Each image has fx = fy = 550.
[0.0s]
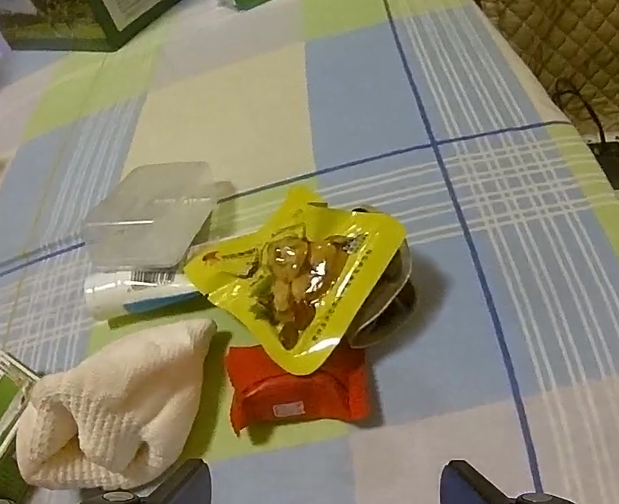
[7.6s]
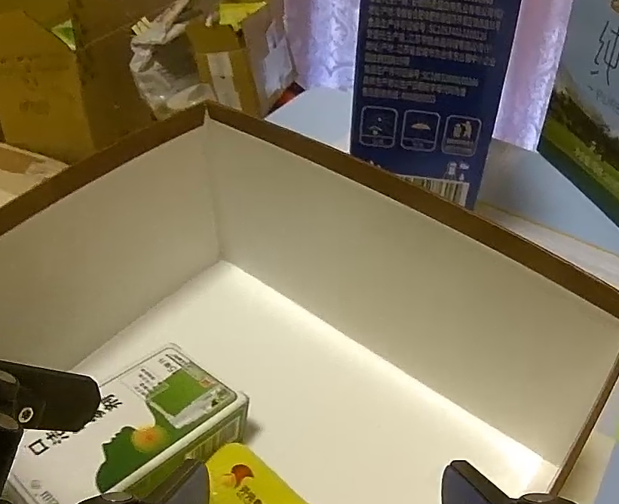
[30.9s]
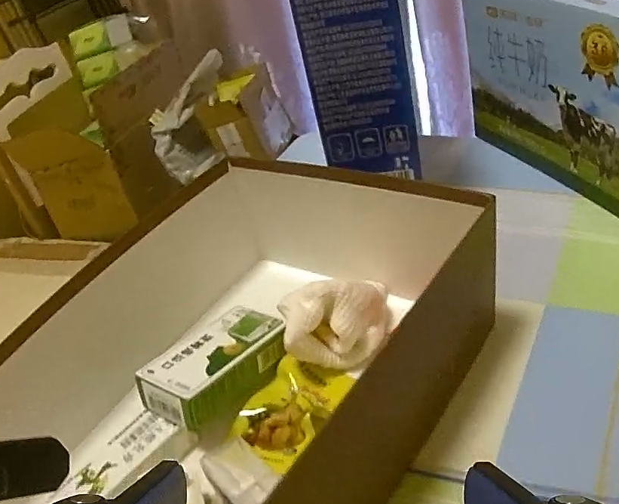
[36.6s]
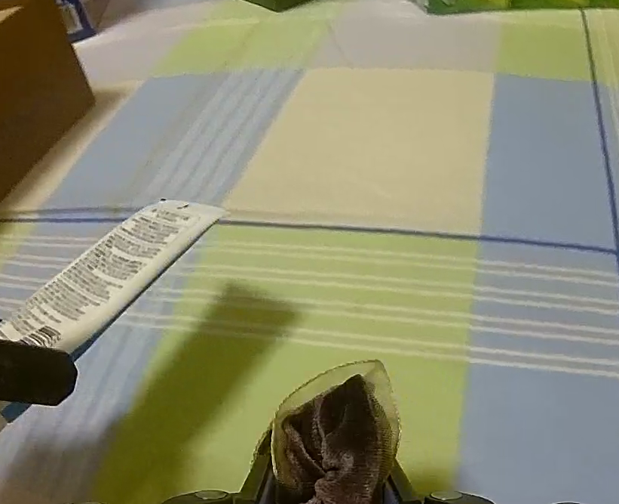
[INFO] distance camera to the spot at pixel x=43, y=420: 24.1 centimetres
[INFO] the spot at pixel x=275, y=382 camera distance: 23.6 centimetres
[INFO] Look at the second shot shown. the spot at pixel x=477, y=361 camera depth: 25.3 centimetres
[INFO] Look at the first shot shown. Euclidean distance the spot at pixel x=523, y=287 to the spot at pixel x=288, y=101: 22.4 centimetres
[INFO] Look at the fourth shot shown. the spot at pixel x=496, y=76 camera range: 37.7 centimetres
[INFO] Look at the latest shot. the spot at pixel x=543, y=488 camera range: 18.5 centimetres
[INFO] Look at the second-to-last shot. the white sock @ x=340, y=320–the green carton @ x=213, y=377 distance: 9.6 centimetres
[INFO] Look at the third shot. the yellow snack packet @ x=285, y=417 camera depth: 35.5 centimetres
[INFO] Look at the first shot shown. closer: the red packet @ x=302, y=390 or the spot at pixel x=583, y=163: the red packet @ x=302, y=390
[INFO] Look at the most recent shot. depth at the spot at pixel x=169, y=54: 48.3 centimetres
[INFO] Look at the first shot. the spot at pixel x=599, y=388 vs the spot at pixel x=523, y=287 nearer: the spot at pixel x=599, y=388
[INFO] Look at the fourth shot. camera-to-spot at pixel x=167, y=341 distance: 26.2 centimetres
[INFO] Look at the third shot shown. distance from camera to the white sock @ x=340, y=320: 39.0 centimetres
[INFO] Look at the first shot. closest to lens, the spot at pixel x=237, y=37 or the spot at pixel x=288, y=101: the spot at pixel x=288, y=101
